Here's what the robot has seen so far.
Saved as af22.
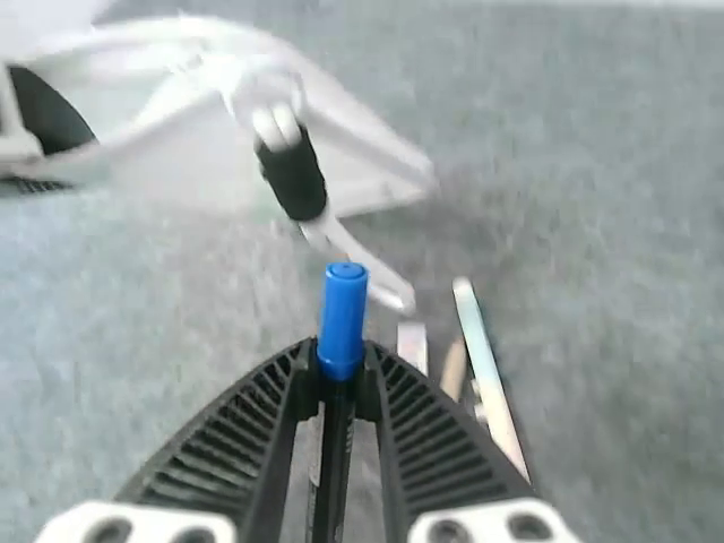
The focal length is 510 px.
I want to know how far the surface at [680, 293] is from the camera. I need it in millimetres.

276

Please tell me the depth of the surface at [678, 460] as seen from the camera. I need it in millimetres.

236

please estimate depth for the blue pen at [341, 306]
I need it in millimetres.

116

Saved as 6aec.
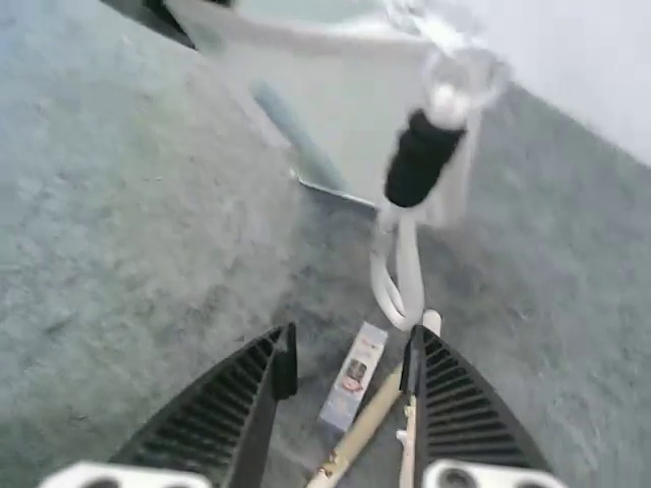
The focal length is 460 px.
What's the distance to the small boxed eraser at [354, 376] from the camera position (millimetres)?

247

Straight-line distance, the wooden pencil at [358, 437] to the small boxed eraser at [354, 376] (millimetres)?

30

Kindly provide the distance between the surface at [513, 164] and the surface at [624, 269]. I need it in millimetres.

109

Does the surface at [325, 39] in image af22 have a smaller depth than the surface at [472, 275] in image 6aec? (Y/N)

N

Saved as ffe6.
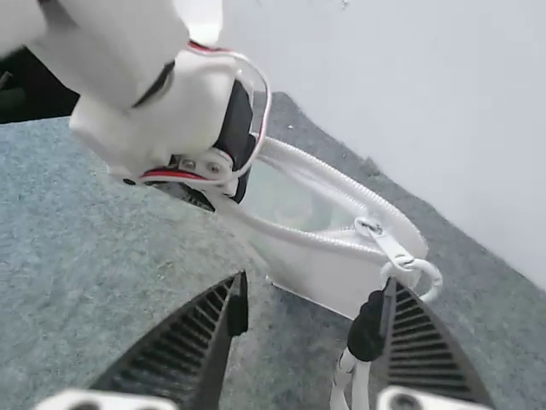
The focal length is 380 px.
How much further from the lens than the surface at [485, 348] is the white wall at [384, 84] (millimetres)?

149

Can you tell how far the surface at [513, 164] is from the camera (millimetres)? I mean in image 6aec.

362

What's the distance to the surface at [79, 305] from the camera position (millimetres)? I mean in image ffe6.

326

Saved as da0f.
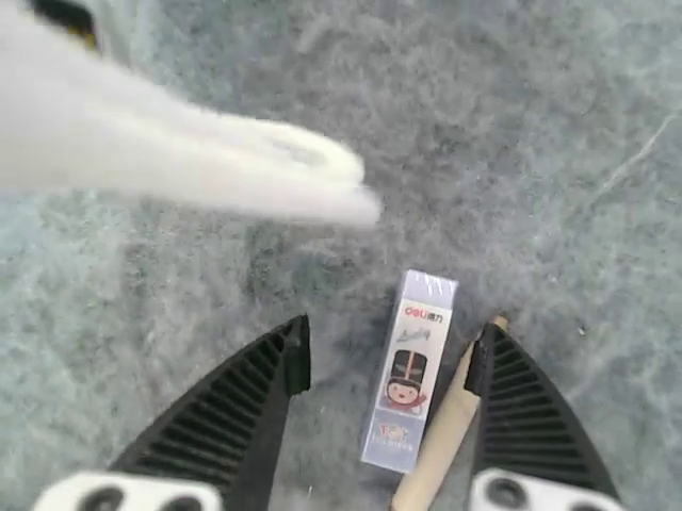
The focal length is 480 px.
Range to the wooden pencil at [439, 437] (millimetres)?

152

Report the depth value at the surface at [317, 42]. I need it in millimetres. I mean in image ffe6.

549

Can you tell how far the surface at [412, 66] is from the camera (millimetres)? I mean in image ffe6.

448

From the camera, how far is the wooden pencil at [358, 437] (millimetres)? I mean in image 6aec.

236

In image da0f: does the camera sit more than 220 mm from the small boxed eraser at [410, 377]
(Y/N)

N

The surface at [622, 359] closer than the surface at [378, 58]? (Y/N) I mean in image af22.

Y

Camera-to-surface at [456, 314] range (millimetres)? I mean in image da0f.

159

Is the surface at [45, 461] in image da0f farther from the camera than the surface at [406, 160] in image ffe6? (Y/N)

N

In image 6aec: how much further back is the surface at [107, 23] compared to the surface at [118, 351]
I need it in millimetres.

153

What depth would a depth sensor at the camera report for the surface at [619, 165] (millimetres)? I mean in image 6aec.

380

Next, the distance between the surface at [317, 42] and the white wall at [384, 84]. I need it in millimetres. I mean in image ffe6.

130

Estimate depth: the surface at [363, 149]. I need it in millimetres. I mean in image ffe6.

533

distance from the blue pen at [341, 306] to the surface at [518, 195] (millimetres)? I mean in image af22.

249

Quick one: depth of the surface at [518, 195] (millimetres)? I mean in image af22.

335

